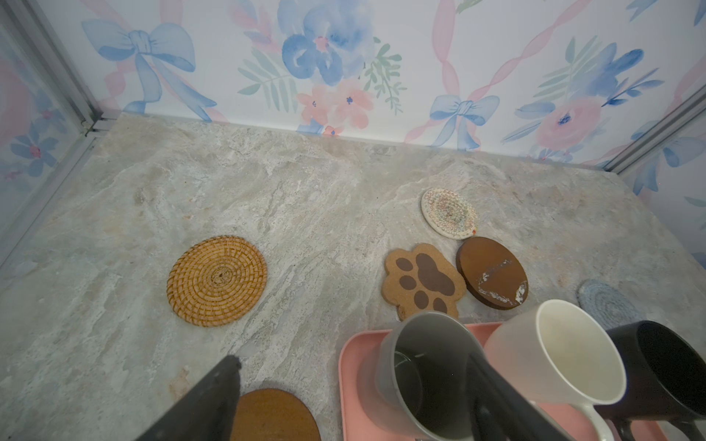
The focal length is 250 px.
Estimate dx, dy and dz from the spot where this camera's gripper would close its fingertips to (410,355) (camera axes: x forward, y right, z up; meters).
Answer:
(0.173, 0.068, -0.082)

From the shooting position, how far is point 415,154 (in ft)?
1.63

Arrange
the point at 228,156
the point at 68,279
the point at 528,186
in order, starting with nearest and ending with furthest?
the point at 68,279
the point at 228,156
the point at 528,186

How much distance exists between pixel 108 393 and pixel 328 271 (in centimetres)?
23.2

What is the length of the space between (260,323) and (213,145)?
0.29 m

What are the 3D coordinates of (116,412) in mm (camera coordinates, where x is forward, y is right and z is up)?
(216, -203, -154)

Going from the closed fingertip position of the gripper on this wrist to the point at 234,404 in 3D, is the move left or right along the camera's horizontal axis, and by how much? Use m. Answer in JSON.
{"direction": "left", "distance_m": 0.041}

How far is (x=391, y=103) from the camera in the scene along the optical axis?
18.67 inches

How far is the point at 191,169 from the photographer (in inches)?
14.64

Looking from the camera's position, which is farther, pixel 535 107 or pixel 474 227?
pixel 535 107

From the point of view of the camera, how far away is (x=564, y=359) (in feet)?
0.84

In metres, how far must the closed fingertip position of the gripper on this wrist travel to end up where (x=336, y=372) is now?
0.20

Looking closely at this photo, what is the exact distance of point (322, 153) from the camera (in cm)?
44.7

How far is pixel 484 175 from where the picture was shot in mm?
498

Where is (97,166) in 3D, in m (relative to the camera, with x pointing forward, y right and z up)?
(0.344, -0.348, 0.075)

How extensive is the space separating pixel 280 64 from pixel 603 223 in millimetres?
661

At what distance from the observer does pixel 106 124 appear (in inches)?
16.26

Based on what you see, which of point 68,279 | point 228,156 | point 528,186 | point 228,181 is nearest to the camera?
point 68,279

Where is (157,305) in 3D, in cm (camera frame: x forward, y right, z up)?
(26.6, -20.5, -8.2)

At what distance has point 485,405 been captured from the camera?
78mm

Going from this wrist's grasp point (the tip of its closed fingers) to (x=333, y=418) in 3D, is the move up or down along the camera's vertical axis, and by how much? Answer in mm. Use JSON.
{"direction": "down", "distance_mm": 128}

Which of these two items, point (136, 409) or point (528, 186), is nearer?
point (136, 409)

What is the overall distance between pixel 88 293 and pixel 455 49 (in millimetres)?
591

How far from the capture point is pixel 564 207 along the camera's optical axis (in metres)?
0.49

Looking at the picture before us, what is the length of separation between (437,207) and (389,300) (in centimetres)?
18.5

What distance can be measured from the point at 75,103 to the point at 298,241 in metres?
0.42

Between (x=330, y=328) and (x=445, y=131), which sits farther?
(x=445, y=131)
